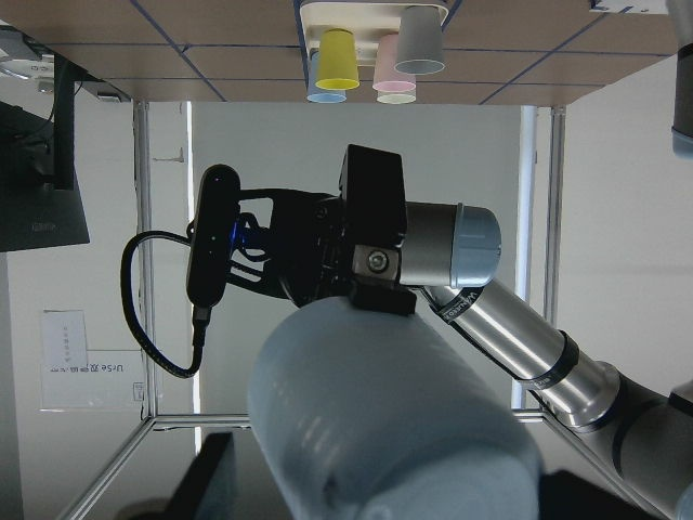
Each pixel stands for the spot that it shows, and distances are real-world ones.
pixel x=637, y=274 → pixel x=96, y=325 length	2.72 meters.
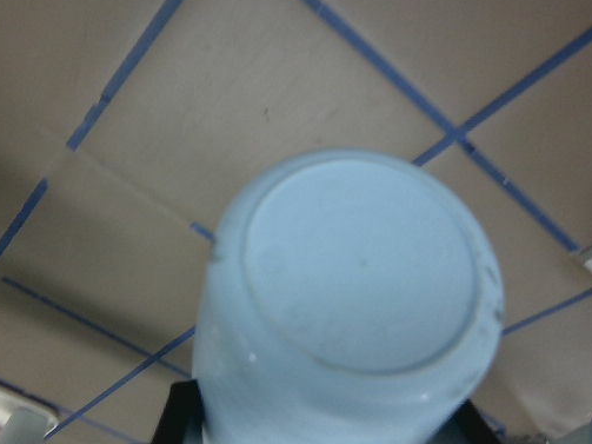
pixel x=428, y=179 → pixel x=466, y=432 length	0.06 meters.
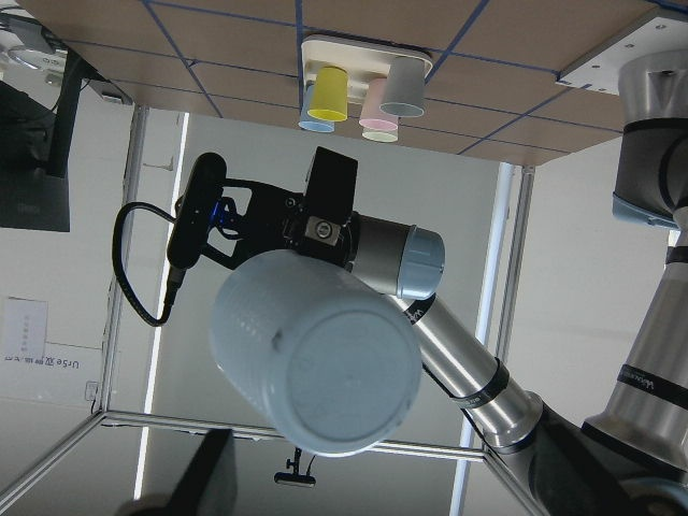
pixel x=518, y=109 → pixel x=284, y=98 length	0.53 meters.
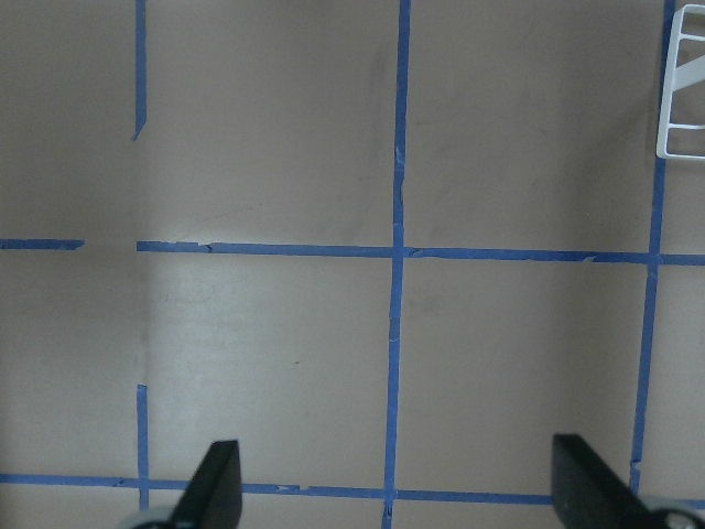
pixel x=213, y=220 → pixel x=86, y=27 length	0.21 meters.
